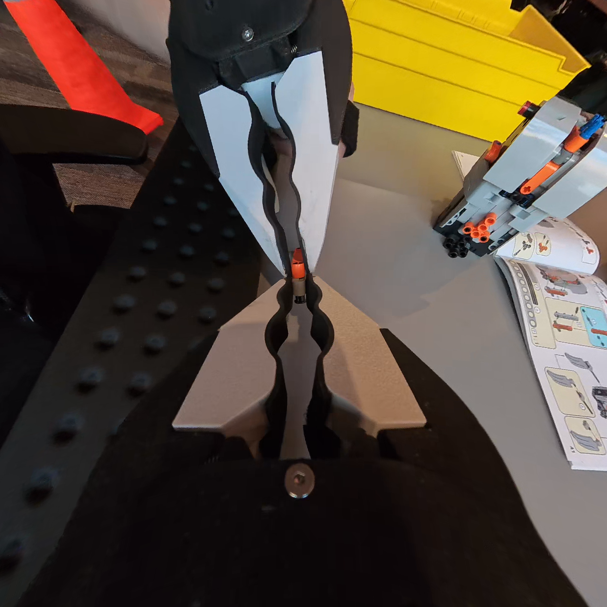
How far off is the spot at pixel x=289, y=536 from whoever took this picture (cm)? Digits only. 4.3
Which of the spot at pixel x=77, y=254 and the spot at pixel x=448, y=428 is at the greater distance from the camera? spot at pixel x=77, y=254
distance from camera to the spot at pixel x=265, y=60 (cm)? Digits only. 12.8
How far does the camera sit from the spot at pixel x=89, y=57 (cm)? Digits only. 89.6
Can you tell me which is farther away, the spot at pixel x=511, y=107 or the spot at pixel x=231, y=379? spot at pixel x=511, y=107
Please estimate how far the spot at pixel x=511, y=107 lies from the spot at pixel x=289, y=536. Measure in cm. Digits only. 50.6
